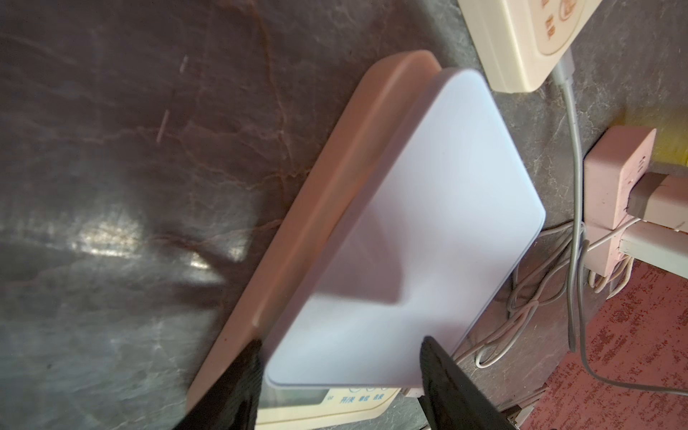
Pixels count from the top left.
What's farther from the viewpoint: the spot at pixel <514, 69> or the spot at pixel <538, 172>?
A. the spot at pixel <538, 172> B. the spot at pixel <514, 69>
A. the spot at pixel <538, 172>

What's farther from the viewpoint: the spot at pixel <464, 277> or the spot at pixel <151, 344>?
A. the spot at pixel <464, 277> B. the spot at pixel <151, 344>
A. the spot at pixel <464, 277>

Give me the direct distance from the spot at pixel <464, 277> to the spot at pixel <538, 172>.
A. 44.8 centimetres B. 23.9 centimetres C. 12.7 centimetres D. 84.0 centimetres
C. 12.7 centimetres

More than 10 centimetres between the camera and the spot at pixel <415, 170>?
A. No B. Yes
A. No

